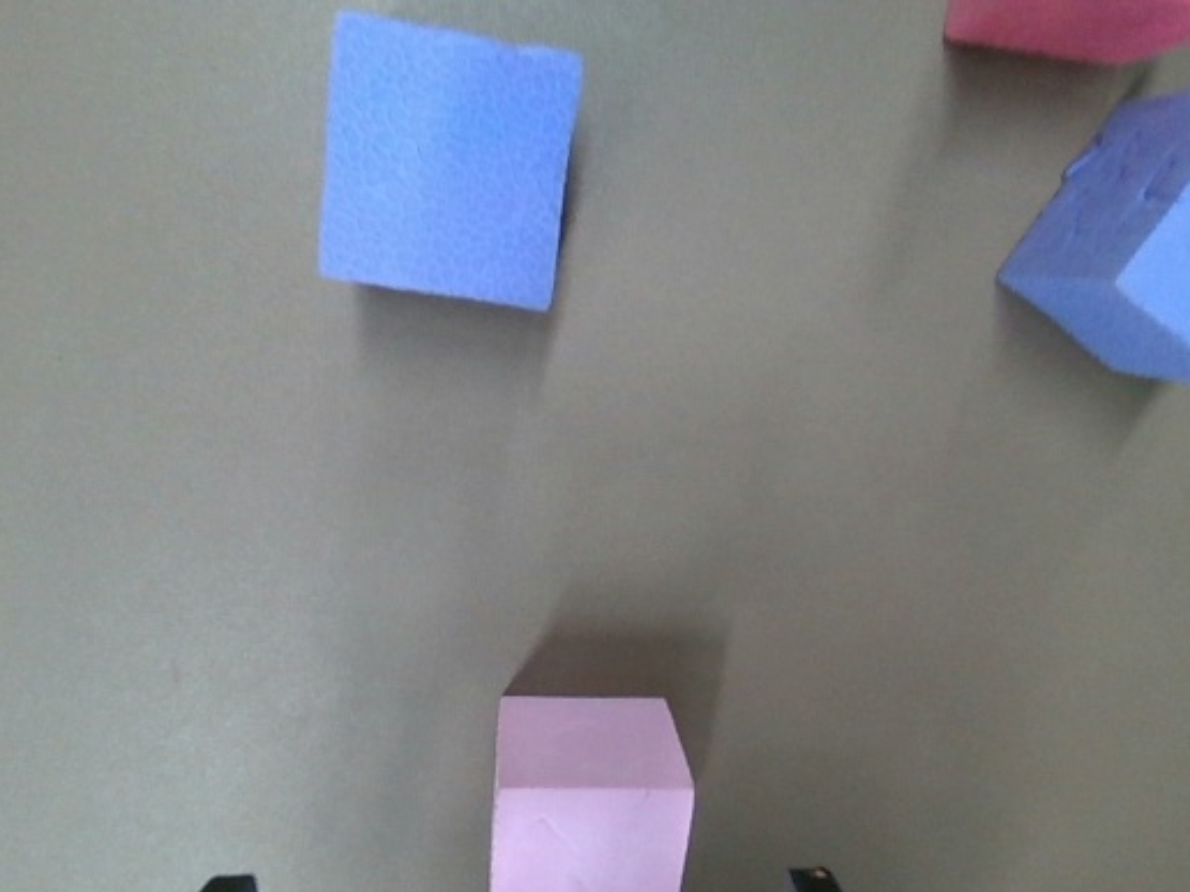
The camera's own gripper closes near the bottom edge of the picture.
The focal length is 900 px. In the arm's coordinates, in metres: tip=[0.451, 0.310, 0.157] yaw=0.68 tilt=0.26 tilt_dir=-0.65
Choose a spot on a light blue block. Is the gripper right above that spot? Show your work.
Light blue block: pixel (450, 125)
Spot straight below the gripper: (521, 562)
Offset right in the image ≈ -0.013 m
Offset up in the image ≈ 0.135 m
Image right, in the arm's axes = (cos(yaw), sin(yaw)) = (cos(0.68), sin(0.68)) = (0.778, 0.629)
Image up, in the arm's axes = (-sin(yaw), cos(yaw)) = (-0.629, 0.778)
Move = offset right × image right + offset up × image up = -0.013 × (0.778, 0.629) + 0.135 × (-0.629, 0.778) = (-0.095, 0.097) m
Goal = tip + move = (0.451, 0.310) + (-0.095, 0.097) = (0.356, 0.407) m
Distance to move = √((-0.095)² + 0.097²) = 0.136 m
Lined up (within 0.02 m)? 0.136 ≥ 0.02, so no
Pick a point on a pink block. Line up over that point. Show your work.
Pink block: pixel (593, 784)
Spot straight below the gripper: (521, 562)
Offset right in the image ≈ 0.021 m
Offset up in the image ≈ -0.053 m
Image right, in the arm's axes = (cos(yaw), sin(yaw)) = (cos(0.68), sin(0.68)) = (0.778, 0.629)
Image up, in the arm's axes = (-sin(yaw), cos(yaw)) = (-0.629, 0.778)
Move = offset right × image right + offset up × image up = 0.021 × (0.778, 0.629) + (-0.053) × (-0.629, 0.778) = (0.050, -0.028) m
Goal = tip + move = (0.451, 0.310) + (0.050, -0.028) = (0.501, 0.282) m
Distance to move = √(0.050² + (-0.028)²) = 0.057 m
Lined up before moving (within 0.02 m)? 0.057 ≥ 0.02, so no
